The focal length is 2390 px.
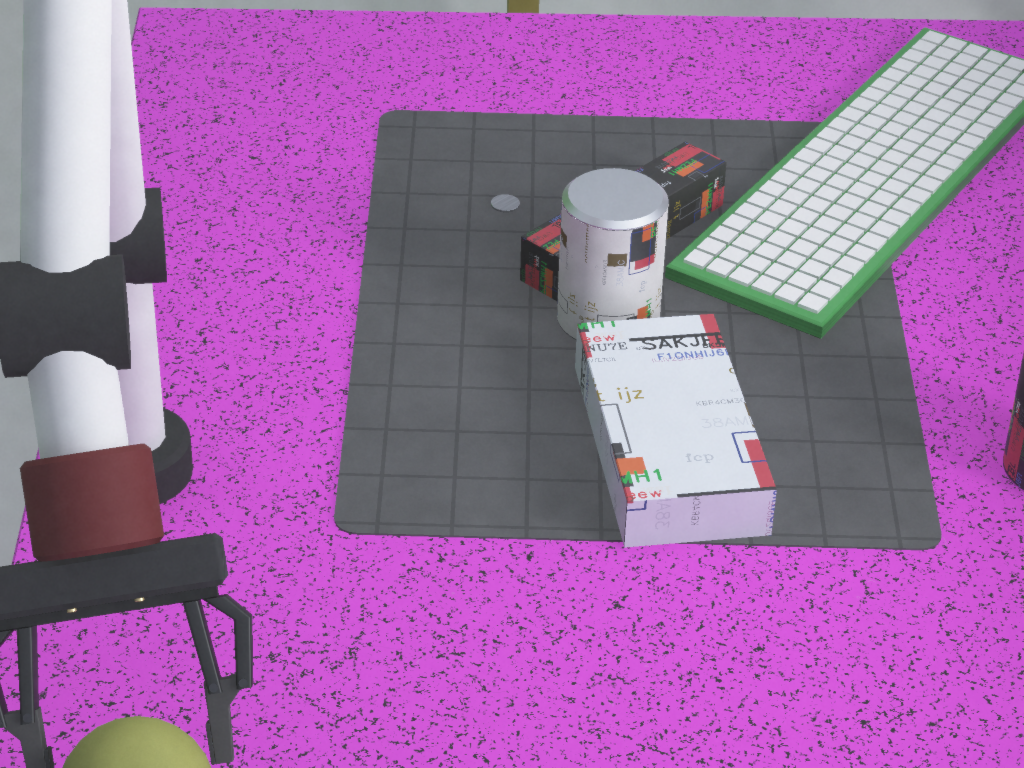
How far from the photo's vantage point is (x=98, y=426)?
1.192 meters

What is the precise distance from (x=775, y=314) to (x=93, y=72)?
658mm

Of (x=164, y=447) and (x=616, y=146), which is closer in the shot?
(x=164, y=447)

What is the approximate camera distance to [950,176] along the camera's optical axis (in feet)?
6.100

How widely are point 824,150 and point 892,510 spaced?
1.349 ft

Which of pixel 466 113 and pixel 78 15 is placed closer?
pixel 78 15

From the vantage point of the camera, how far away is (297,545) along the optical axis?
152.9cm

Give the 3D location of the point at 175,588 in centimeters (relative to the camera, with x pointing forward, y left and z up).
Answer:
(119.8, 16.9, -10.3)

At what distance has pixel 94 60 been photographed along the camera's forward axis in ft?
3.984

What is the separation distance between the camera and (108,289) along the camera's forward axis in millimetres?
1188

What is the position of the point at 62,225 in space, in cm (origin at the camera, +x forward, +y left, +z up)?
(119.5, 22.5, 7.9)

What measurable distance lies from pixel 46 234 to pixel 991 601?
652mm

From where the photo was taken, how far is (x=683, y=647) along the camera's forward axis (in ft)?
4.801

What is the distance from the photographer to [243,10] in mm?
2071

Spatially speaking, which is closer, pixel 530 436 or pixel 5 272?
pixel 5 272

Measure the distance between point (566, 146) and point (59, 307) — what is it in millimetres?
787

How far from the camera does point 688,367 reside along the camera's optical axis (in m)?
1.616
